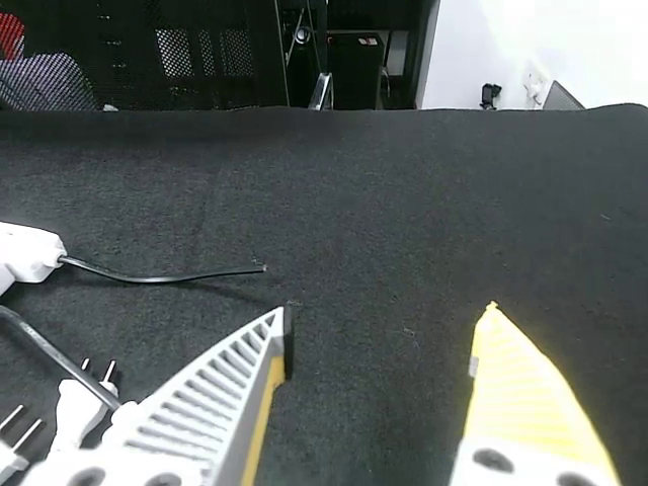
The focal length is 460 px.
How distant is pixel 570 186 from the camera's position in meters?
0.342

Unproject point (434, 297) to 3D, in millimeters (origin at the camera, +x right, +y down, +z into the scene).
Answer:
(70, 34, 264)

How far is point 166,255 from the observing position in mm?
286

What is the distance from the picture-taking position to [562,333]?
0.247 meters

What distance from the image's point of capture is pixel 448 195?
1.093 ft

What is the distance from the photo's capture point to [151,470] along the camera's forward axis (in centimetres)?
7.3

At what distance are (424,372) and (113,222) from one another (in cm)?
21.8

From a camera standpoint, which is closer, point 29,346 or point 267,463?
point 267,463

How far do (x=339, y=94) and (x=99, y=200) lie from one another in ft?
4.438

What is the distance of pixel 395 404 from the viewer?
216 mm

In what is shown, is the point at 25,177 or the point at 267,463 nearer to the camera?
the point at 267,463

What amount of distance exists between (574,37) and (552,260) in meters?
1.210

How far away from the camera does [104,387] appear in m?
0.214

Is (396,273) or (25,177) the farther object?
(25,177)

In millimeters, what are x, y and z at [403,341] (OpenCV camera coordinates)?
(47, 54, 242)

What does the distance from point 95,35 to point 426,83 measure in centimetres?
139.3

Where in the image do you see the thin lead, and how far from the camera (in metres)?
[152, 279], 0.267 metres

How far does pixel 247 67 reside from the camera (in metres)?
0.535
